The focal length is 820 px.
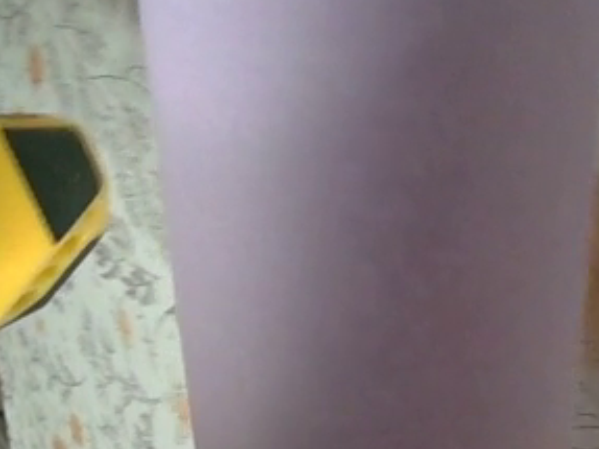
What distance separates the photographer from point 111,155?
1.147 ft

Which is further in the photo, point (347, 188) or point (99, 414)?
point (99, 414)

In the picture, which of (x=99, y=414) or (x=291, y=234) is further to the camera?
(x=99, y=414)

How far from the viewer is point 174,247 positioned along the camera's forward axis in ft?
0.215

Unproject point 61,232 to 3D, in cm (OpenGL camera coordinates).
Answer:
(-5.6, -0.2, -20.0)

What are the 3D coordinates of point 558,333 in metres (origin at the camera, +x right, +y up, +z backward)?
(0.020, -0.008, -0.061)

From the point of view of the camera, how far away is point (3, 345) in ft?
1.958

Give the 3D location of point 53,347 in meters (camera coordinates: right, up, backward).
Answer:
(-0.142, -0.072, -0.484)

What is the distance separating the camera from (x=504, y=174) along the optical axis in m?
0.054

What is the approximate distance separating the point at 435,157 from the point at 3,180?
6.57 inches

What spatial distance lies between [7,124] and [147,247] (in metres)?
0.141

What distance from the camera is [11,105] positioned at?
0.461m

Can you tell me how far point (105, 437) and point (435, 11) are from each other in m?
0.418

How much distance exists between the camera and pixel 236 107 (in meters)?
0.056

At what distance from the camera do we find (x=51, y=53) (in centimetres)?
38.9

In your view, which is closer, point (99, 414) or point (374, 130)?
point (374, 130)

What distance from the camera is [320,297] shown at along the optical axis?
0.186ft

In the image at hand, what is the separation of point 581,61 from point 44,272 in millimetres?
174

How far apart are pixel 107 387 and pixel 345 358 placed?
0.377 m

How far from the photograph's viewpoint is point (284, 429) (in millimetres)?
60

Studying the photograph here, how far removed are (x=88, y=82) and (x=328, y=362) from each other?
320mm
